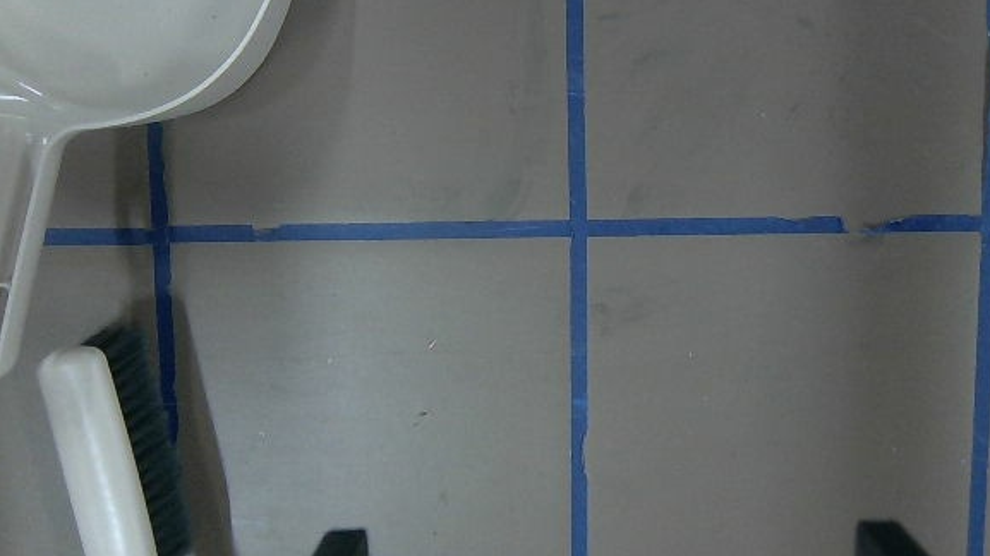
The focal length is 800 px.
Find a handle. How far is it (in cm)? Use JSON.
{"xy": [76, 380], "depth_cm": 41.3}
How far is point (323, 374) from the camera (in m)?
0.472
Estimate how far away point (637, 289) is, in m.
0.465
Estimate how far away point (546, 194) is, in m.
0.460
